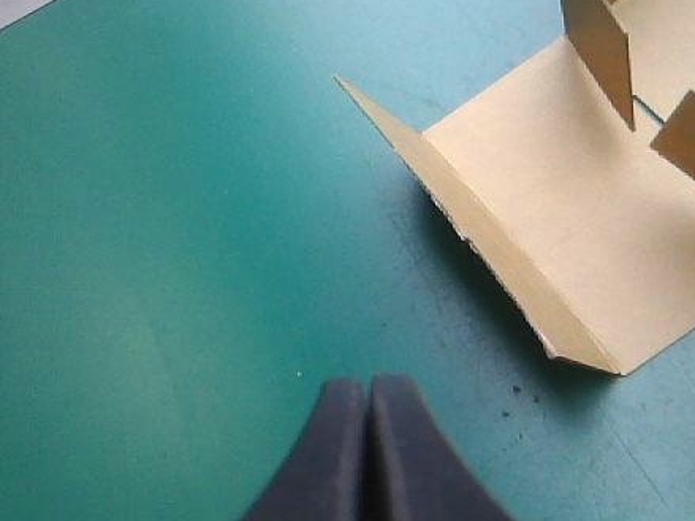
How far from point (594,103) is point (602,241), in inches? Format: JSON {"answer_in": 3.3}
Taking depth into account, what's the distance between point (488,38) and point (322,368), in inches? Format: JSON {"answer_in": 8.8}
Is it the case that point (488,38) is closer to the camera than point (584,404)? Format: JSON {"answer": false}
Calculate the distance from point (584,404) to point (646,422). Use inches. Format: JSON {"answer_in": 1.1}
